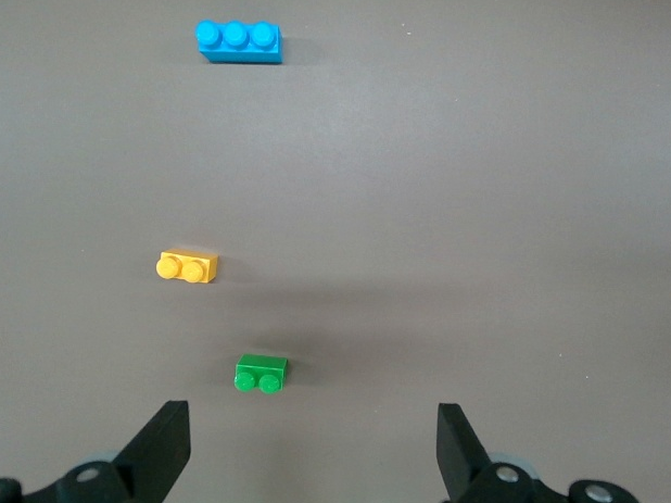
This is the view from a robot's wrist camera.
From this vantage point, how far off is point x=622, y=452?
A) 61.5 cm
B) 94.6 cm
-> A
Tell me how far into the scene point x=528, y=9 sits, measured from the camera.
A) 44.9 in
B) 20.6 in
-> B
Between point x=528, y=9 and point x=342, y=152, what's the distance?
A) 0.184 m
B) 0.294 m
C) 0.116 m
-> B
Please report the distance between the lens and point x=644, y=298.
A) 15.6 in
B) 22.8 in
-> B
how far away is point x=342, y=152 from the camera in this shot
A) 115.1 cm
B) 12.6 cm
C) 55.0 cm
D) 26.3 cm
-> C
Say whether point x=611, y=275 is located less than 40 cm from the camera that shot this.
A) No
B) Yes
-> A
